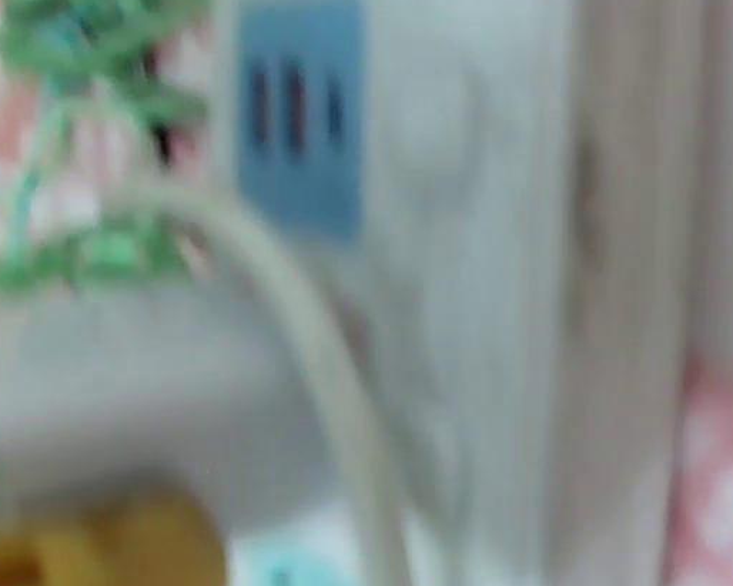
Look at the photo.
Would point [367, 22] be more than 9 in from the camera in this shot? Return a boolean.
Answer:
false
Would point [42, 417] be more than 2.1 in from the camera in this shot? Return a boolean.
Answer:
true
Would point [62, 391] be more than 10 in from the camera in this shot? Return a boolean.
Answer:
false
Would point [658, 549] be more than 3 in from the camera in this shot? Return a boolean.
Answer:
true
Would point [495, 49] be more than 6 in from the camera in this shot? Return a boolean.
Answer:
false
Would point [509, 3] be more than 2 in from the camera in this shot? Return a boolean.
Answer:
true
